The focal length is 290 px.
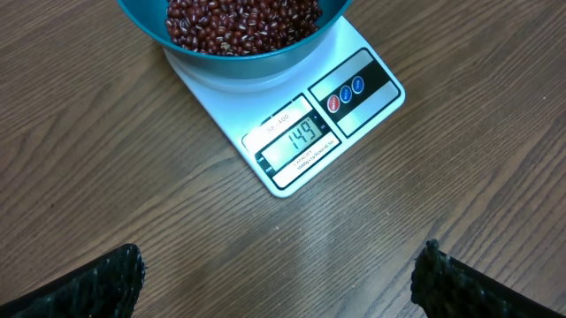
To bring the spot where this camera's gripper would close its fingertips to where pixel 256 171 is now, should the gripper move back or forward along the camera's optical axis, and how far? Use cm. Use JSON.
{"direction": "forward", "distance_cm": 14.3}

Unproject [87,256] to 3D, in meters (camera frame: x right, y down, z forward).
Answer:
(-0.165, 0.081, 0.239)

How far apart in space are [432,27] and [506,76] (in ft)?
0.28

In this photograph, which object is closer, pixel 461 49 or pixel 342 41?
pixel 342 41

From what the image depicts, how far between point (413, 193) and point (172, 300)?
0.740 feet

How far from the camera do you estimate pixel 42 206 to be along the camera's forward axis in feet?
0.81

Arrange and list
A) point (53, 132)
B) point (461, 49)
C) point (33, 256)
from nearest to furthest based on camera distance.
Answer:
point (33, 256) → point (53, 132) → point (461, 49)

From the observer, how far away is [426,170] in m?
0.26

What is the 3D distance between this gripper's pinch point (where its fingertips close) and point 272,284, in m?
0.16

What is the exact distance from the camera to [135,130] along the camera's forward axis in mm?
261

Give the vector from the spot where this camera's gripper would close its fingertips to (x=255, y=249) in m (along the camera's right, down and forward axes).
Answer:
(-0.024, 0.042, 0.148)

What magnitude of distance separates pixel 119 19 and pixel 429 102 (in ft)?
1.03

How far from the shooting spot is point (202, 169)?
0.26 m

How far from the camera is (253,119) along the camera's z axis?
0.24 m

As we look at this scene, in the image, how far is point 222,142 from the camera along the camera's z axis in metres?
0.26

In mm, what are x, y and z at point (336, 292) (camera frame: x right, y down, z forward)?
(43, 110, 238)

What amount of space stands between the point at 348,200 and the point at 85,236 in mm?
228

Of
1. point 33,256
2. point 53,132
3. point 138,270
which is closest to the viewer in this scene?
point 138,270

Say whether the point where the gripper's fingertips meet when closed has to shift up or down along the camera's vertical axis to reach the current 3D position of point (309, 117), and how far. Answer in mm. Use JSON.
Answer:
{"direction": "up", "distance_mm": 70}

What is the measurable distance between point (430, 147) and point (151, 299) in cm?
27.6

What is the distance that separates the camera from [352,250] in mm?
245

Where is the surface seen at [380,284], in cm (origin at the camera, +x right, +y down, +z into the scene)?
(8.1, 10.5, 24.0)

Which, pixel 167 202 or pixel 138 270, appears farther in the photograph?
pixel 167 202

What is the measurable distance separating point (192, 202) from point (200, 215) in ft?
0.04

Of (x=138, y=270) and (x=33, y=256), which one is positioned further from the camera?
(x=33, y=256)

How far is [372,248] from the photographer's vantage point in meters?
0.24

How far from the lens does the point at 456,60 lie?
283 mm
